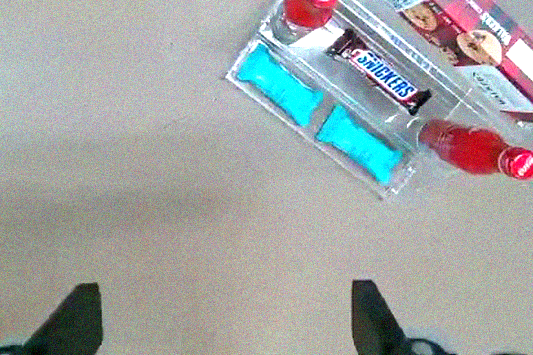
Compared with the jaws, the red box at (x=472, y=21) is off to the right.
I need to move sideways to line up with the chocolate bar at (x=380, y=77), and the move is 16 centimetres to the right.
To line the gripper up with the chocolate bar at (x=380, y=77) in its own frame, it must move 8 centimetres up.
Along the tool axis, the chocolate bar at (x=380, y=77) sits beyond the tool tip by 39 centimetres.
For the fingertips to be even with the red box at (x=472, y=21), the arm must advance 26 centimetres.
